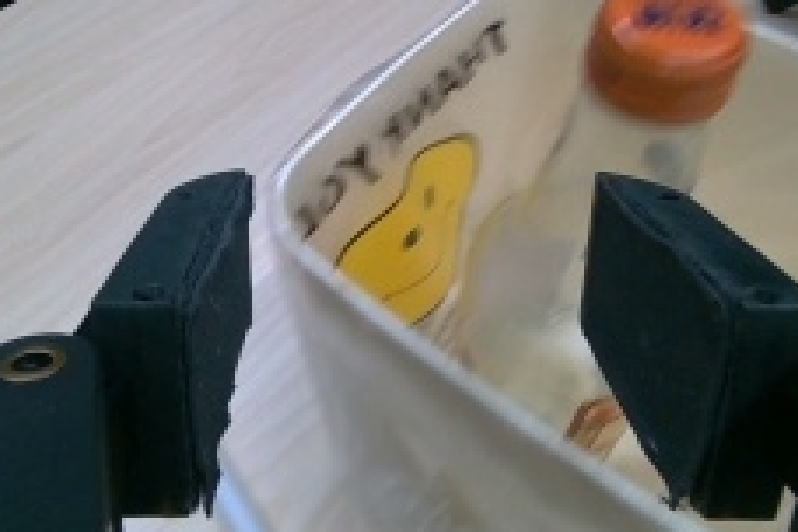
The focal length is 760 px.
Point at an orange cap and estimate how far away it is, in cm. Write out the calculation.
Location: (670, 43)
Edge pixels: (589, 49), (743, 49)
Span in the image = 743 - 589 = 154 px
Actual span ~ 2.6 cm
Distance from the camera = focal length * actual span / span in the image = 760 * 2.6 / 154 = 12.8 cm
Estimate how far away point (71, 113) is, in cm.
43.1
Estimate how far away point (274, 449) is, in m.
0.306
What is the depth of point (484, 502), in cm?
17.8
